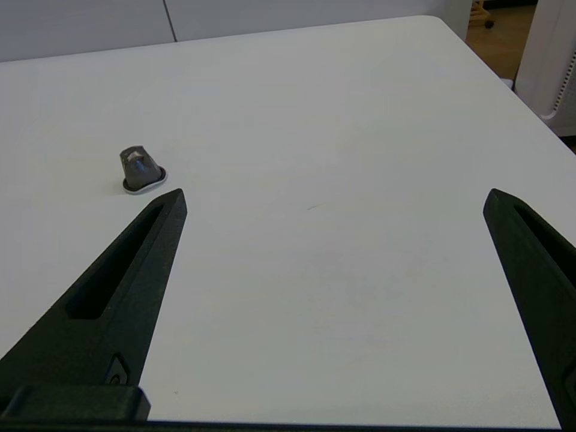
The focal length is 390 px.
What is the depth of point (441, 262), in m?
0.216
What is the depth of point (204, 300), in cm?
21.0
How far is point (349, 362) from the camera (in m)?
0.178
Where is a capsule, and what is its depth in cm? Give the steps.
Pixel: (140, 170)
Edge pixels: (131, 147), (147, 187)
Size in pixels = √((147 - 131)² + (187 - 147)²) = 43 px
Physical size ≈ 3.1 cm
Depth = focal length × physical size / size in pixels = 390 × 3.1 / 43 = 28.1 cm
